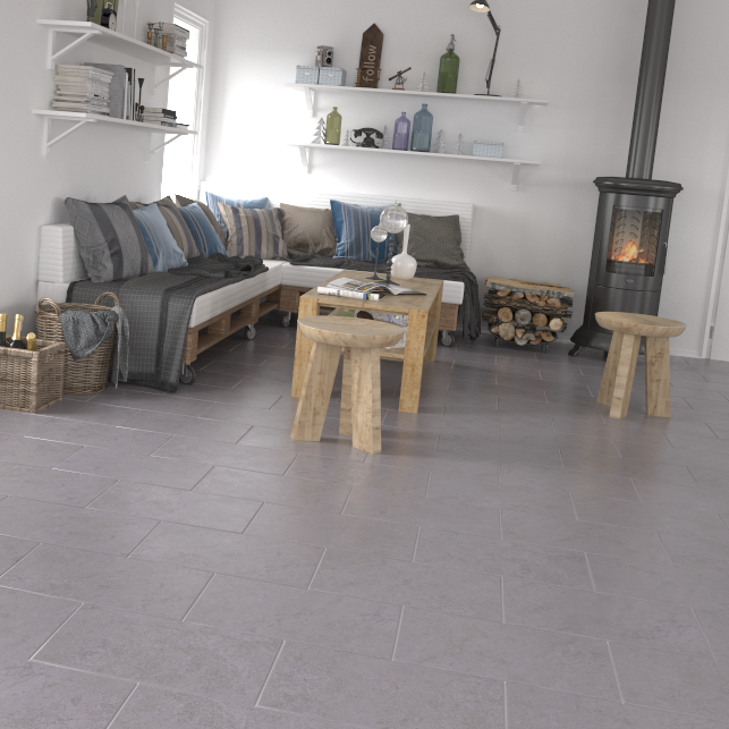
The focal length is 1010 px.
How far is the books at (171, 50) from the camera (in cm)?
609.3
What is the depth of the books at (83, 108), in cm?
499.6
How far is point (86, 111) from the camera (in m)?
5.001
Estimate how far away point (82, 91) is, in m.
5.005
